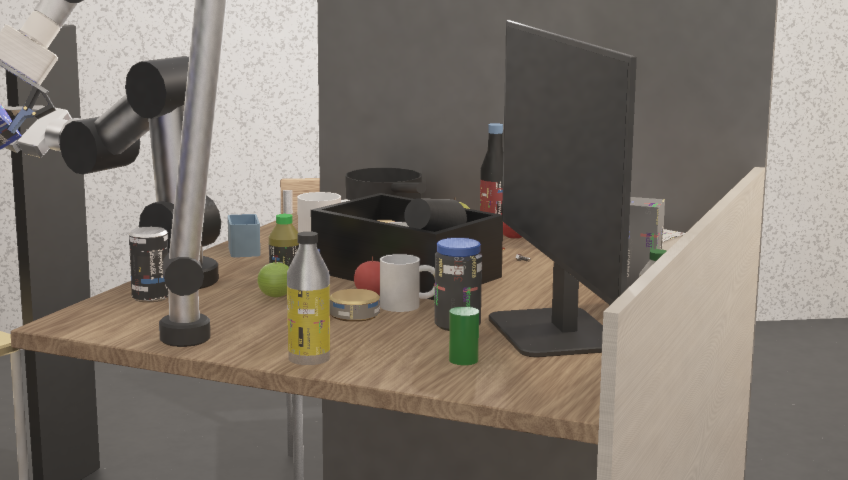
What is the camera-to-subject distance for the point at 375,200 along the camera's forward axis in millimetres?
2653

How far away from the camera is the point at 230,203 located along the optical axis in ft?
16.47

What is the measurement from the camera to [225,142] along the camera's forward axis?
4.96m

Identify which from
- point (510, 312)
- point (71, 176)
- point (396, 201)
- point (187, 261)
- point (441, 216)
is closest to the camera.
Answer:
point (187, 261)

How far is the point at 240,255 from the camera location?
265.8cm

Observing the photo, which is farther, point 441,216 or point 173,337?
point 441,216

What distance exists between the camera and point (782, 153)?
5.29 metres

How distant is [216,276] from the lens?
2.47 meters

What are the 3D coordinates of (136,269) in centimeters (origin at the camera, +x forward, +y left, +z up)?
(234.0, 49.8, -5.1)

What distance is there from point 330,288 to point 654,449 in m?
0.69

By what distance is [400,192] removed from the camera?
113.24 inches

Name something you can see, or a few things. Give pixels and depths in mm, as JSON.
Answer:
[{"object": "bottle", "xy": [308, 304], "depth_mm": 2018}, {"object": "cup", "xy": [434, 214], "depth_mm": 2440}]

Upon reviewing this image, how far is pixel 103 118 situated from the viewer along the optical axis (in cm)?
248.6

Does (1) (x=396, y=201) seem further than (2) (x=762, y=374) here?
No

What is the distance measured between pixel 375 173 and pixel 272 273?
75.3 cm

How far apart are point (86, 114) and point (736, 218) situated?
2998mm

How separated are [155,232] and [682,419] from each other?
37.38 inches

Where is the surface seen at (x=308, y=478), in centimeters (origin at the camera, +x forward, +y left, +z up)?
(392.7, 33.6, -69.3)
